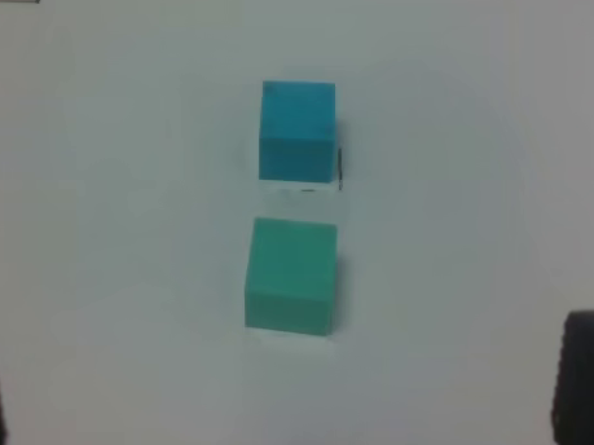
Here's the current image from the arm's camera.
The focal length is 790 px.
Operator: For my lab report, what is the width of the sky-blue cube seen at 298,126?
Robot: 4.0 cm
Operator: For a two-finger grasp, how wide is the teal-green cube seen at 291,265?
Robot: 4.1 cm
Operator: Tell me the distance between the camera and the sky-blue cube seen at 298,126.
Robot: 41.7 cm
